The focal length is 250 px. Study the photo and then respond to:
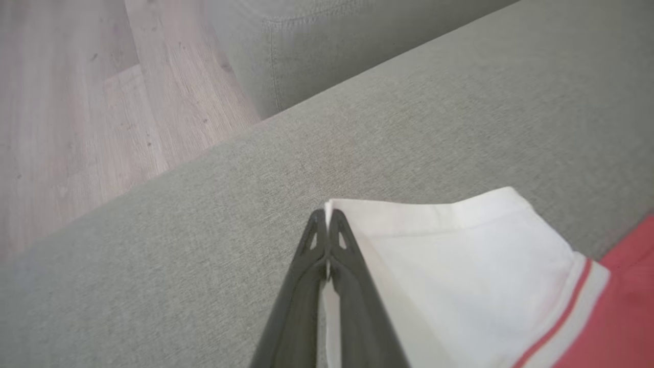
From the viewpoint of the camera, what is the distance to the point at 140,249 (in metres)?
0.171

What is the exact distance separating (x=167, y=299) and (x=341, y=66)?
33.7 centimetres

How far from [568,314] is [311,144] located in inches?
6.90

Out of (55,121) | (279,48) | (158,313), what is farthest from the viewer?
(55,121)

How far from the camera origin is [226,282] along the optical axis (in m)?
0.150

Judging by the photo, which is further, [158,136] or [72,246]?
[158,136]

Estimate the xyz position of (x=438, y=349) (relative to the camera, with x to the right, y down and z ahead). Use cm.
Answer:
(5.4, 7.5, 11.8)

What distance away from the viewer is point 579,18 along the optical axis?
213mm

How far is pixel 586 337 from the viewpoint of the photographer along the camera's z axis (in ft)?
0.356

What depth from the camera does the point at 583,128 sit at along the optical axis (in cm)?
16.1

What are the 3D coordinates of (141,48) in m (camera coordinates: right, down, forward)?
(-0.622, -0.493, 0.809)

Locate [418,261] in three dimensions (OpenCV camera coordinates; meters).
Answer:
(0.050, 0.037, 0.136)

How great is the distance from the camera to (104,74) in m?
0.777

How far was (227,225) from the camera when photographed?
16.7 centimetres

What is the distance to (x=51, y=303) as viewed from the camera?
0.534ft

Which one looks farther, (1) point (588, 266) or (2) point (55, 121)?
(2) point (55, 121)

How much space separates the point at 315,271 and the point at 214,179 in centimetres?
14.5

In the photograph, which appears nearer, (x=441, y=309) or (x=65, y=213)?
(x=441, y=309)

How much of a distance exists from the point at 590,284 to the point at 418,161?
108 millimetres

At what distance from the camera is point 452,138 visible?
17.1cm

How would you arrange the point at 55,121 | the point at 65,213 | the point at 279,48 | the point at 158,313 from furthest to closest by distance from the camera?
the point at 55,121, the point at 65,213, the point at 279,48, the point at 158,313

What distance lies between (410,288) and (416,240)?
0.026 meters

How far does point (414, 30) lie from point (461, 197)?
317 mm
